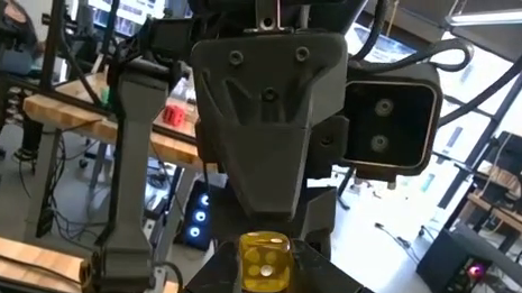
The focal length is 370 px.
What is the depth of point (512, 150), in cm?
353.9
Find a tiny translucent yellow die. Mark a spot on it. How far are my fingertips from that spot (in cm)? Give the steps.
Where the fingertips would meet: at (270, 261), depth ≈ 10.9 cm
Tiny translucent yellow die: at (265, 247), depth ≈ 9.7 cm
Forward = object depth - fingertip depth = 9.7 - 10.9 = -1.2 cm
Right of the fingertips ≈ -0.2 cm
Down from the fingertips ≈ -0.6 cm
Straight-line distance = sqrt(forward^2 + right^2 + down^2) = sqrt((-1.2)^2 + (-0.2)^2 + (-0.6)^2) = 1.4 cm
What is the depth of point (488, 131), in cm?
454.4
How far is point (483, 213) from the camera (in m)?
3.357
